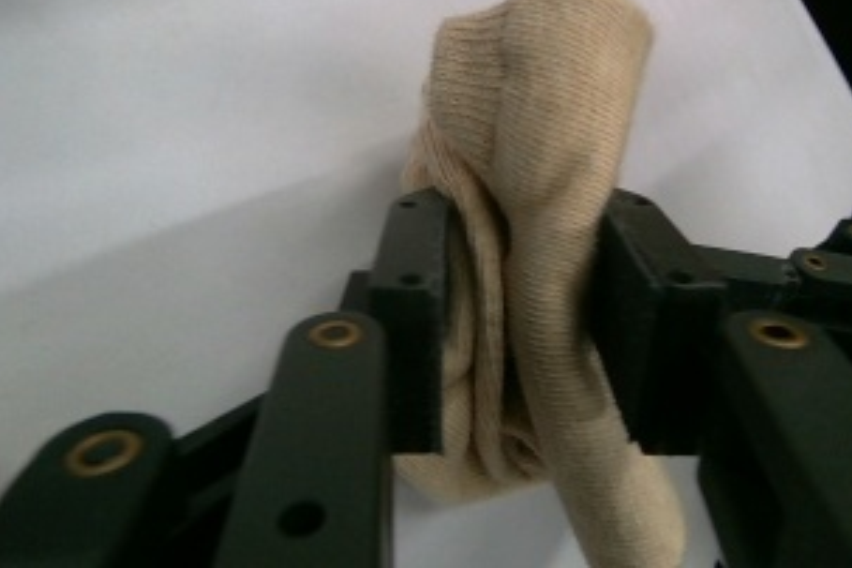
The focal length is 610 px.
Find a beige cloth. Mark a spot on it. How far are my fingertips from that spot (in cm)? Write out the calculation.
Where the fingertips would meet: pixel (507, 271), depth ≈ 11.4 cm
Beige cloth: pixel (541, 60), depth ≈ 8.9 cm
Ahead = object depth − fingertip depth = 8.9 − 11.4 = -2.5 cm
Right of the fingertips ≈ 0.3 cm
Down from the fingertips ≈ -3.2 cm
Straight-line distance = √(ahead² + right² + down²) = √((-2.5)² + 0.3² + (-3.2)²) = 4.1 cm
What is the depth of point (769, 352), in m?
0.07
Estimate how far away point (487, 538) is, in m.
0.11
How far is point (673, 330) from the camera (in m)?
0.07
